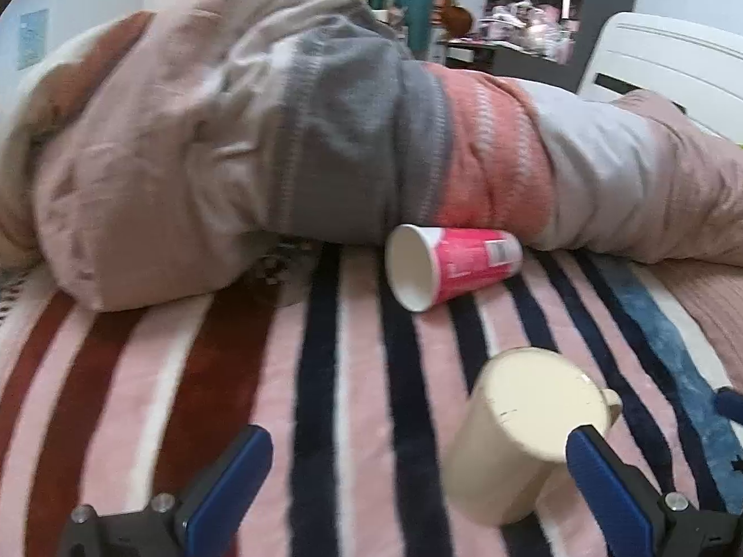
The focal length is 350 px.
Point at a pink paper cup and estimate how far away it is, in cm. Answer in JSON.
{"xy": [450, 271], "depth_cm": 30.4}
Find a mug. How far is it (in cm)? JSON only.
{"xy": [518, 436], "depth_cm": 15.9}
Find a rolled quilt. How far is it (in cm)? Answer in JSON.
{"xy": [308, 140], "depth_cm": 23.5}
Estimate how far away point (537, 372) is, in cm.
19.1
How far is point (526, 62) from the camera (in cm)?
109.0
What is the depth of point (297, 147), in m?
0.24
